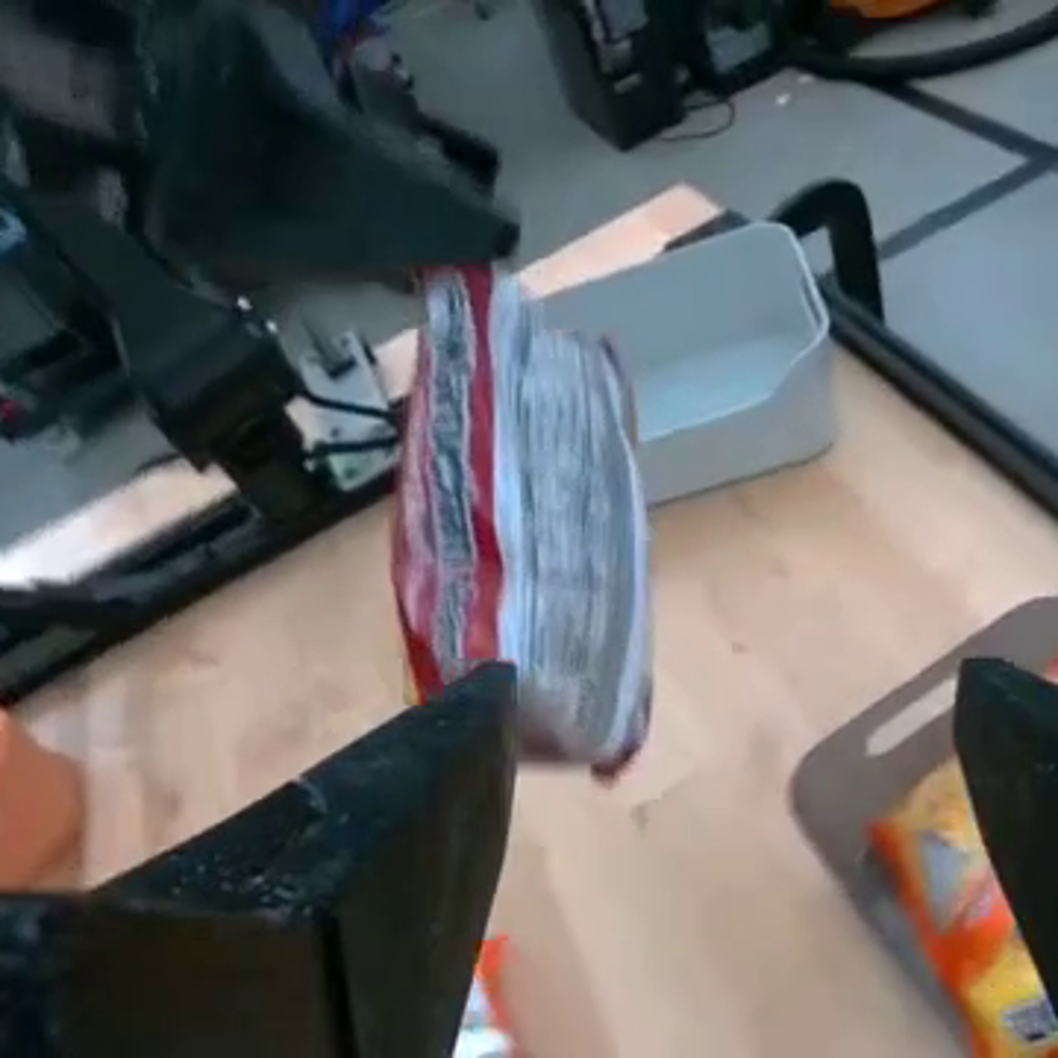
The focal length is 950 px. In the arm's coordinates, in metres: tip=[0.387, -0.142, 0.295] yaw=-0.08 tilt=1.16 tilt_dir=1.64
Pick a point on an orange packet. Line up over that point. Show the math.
Orange packet: at (950, 880)
Where the gripper would land: below the picture
Error right in the picture ≈ 0.021 m
Error up in the picture ≈ 0.090 m
Picture right, in the arm's axes = (cos(yaw), sin(yaw)) = (cos(-0.08), sin(-0.08)) = (0.997, -0.080)
Picture up, in the arm's axes = (-sin(yaw), cos(yaw)) = (0.080, 0.997)
Move = error right · picture right + error up · picture up = 0.021 · (0.997, -0.080) + 0.090 · (0.080, 0.997) = (0.028, 0.088) m
Goal = tip + move = (0.387, -0.142) + (0.028, 0.088) = (0.415, -0.054) m
Distance to move = √(0.028² + 0.088²) = 0.092 m
Lined up already (within 0.02 m)? 0.092 ≥ 0.02, so no
